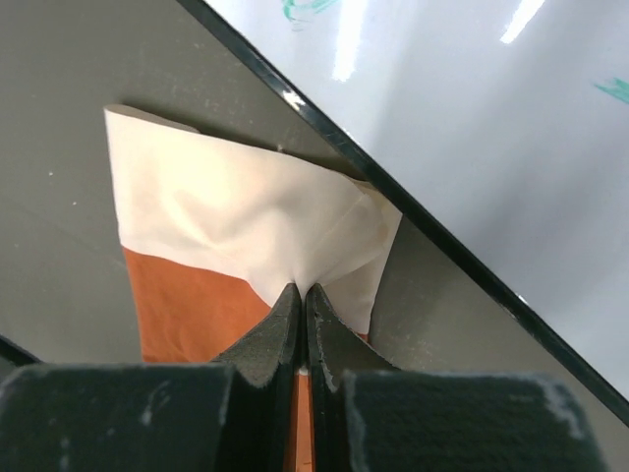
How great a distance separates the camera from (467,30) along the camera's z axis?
0.241 ft

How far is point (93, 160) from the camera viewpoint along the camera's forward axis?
20.9 centimetres

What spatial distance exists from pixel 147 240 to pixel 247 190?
0.070m

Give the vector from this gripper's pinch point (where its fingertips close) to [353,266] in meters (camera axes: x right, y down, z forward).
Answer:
(0.020, -0.008, 0.015)

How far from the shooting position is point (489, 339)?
6.59 inches

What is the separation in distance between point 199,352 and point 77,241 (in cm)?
11.0

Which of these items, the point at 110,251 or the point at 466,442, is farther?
the point at 110,251

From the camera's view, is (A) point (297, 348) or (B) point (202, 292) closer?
(A) point (297, 348)

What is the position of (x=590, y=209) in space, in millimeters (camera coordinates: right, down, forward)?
(57, -6, 79)

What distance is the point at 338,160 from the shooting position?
155 millimetres

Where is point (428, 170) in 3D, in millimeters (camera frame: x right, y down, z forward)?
(27, -17, 93)

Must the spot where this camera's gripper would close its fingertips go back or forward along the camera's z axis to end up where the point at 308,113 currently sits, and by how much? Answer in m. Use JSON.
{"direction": "back", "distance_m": 0.047}

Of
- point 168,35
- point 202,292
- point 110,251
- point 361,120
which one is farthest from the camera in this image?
point 110,251

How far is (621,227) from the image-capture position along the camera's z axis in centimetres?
7.8

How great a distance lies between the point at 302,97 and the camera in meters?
0.100

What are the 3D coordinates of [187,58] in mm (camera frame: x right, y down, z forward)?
(-53, -75, 159)

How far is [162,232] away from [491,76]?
0.165 m

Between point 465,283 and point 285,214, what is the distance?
80 millimetres

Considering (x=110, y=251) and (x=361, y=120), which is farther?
(x=110, y=251)

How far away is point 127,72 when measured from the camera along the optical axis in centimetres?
17.4

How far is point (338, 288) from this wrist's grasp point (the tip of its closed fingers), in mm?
30

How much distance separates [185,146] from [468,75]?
12.9 centimetres

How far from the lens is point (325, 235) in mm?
157

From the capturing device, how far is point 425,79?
0.269 feet

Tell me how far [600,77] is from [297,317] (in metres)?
0.086

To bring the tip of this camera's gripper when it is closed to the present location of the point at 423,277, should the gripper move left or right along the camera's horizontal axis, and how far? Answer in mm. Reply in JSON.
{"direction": "right", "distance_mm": 51}

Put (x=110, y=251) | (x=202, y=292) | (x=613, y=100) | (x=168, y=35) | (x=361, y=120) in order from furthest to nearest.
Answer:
(x=110, y=251)
(x=202, y=292)
(x=168, y=35)
(x=361, y=120)
(x=613, y=100)
